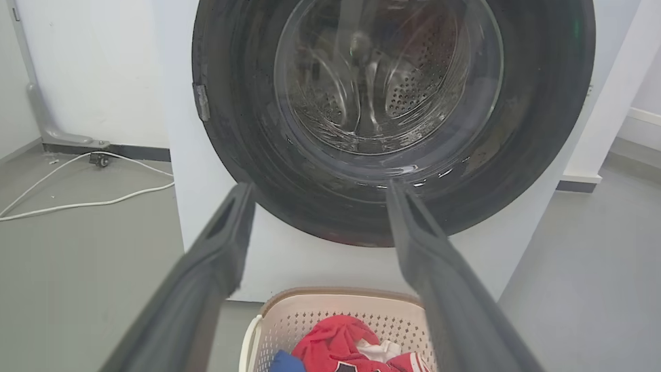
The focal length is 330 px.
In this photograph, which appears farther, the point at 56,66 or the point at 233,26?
the point at 56,66

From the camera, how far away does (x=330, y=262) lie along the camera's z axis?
605 millimetres

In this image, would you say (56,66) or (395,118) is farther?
(56,66)

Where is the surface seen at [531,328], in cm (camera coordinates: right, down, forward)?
(42.6, 30.2, 70.0)

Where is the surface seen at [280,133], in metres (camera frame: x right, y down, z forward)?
(-0.072, -0.075, 0.475)

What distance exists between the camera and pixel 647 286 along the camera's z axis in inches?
32.49

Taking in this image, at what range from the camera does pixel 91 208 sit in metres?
0.928

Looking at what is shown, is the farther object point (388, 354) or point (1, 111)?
point (1, 111)

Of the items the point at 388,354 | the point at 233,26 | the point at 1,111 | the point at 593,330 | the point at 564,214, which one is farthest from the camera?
the point at 564,214

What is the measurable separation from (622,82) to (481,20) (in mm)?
987

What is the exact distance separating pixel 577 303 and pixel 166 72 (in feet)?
3.169

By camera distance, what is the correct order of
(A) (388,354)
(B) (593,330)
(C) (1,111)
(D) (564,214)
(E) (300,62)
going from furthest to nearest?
1. (D) (564,214)
2. (C) (1,111)
3. (B) (593,330)
4. (A) (388,354)
5. (E) (300,62)

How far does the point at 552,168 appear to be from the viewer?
0.496 meters

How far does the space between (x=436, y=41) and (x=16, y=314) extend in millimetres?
896

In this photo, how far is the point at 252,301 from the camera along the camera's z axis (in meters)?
0.668

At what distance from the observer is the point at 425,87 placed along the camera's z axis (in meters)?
0.484

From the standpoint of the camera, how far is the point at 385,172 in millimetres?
524

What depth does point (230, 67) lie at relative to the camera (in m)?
0.406

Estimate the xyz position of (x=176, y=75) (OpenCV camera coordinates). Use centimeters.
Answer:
(-20.1, -14.5, 42.8)

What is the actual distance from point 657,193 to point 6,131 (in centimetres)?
227.5

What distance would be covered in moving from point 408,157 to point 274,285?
1.133 feet

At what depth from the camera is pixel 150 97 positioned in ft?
3.437

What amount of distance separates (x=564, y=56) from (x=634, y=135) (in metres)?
1.657
